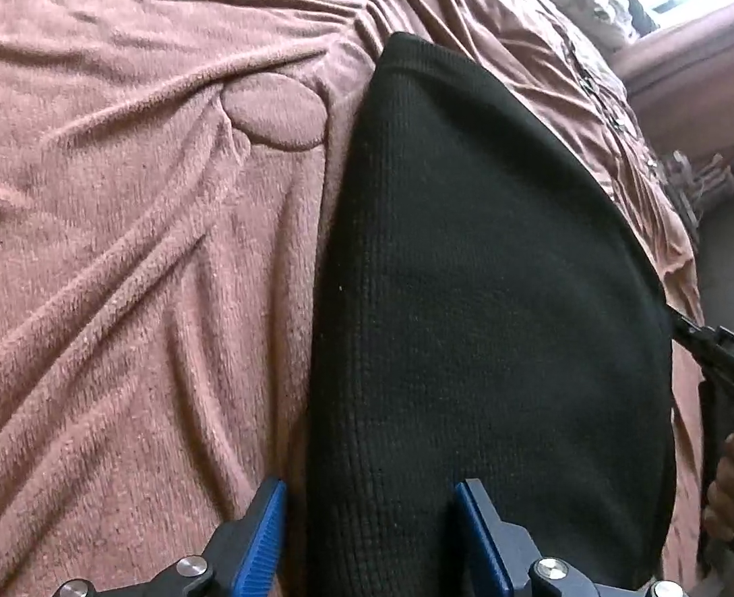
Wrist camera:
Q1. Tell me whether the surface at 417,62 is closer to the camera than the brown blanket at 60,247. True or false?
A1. False

